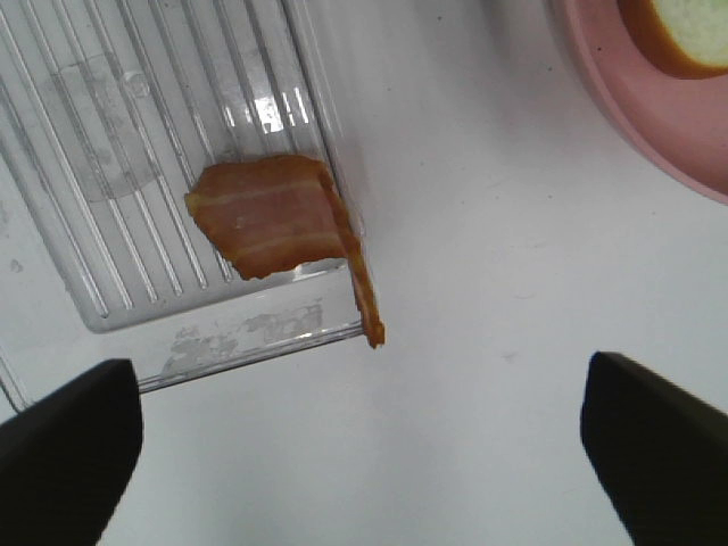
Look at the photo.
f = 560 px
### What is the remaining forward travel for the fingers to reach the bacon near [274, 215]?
115 millimeters.

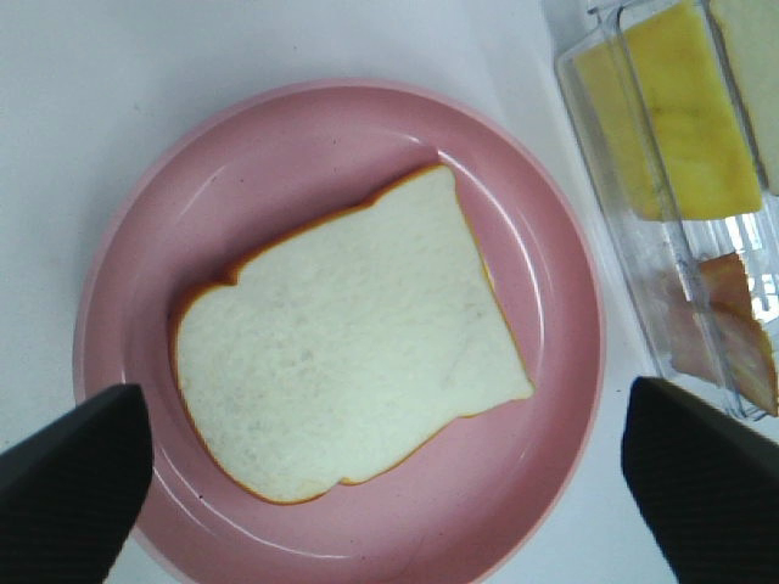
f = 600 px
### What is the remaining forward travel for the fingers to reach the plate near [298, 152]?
140 millimeters.

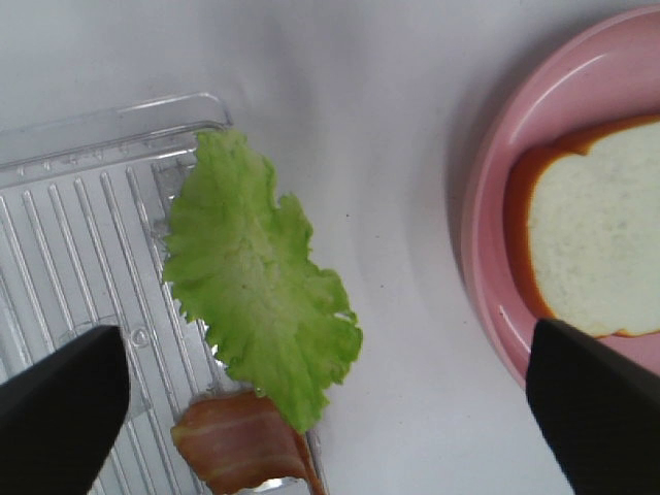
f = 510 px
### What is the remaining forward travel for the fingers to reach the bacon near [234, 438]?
92 millimeters.

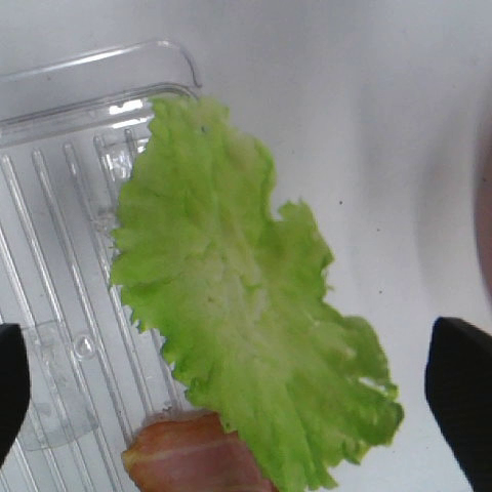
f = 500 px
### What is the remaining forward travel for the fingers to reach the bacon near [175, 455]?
56 millimeters.

